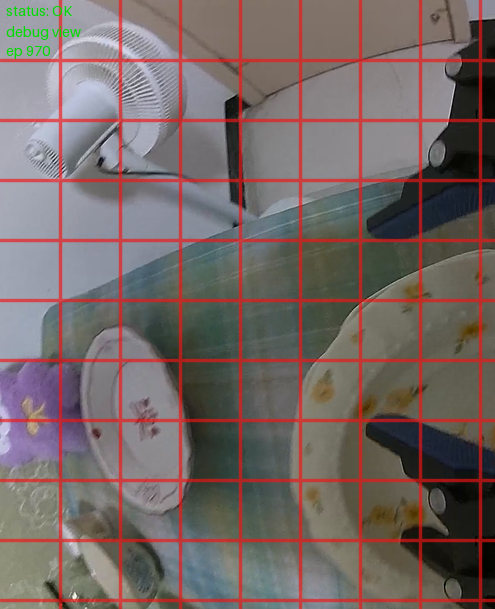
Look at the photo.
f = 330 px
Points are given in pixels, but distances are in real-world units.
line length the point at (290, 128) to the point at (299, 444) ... 114.9 cm
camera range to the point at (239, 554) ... 23.2 cm
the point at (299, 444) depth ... 15.9 cm
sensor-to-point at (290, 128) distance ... 105.1 cm
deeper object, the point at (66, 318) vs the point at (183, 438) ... The point at (66, 318)
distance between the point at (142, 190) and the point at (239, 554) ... 75.1 cm
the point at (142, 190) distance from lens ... 73.3 cm
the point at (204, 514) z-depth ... 25.5 cm
